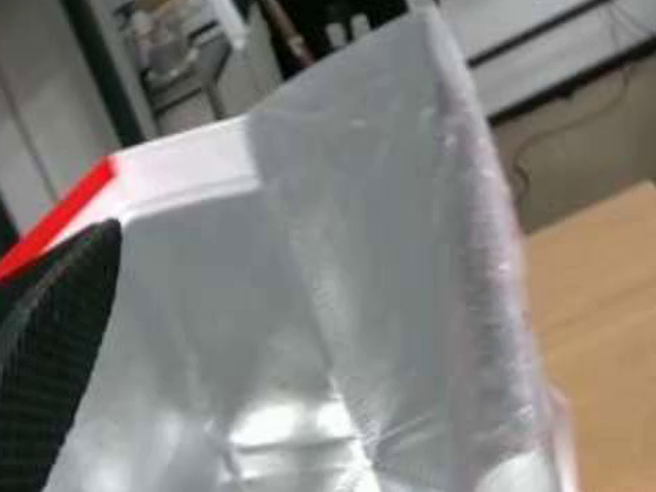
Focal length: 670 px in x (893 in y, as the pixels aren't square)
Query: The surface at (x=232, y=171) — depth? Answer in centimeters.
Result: Roughly 34.6 centimeters.
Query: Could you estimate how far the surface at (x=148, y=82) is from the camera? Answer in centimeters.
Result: Roughly 170.7 centimeters.
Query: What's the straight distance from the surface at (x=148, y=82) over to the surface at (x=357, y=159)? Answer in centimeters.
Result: Roughly 149.1 centimeters.
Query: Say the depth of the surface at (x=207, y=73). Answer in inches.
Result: Roughly 71.6 inches.
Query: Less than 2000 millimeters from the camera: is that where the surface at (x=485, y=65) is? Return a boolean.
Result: False
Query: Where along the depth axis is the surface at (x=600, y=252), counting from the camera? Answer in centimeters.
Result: Roughly 63.2 centimeters.
